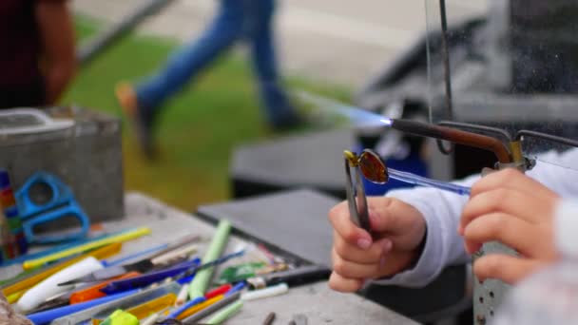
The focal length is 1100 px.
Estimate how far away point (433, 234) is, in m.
1.226
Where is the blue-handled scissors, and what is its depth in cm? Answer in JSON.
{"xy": [48, 209], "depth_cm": 138.2}
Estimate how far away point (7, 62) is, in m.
1.999
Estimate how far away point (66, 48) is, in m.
2.184
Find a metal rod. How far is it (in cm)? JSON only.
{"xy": [454, 137], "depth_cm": 107.1}
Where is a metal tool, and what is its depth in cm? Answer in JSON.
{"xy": [132, 266], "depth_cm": 125.7}
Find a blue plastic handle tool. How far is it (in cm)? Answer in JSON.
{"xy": [148, 277], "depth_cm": 122.3}
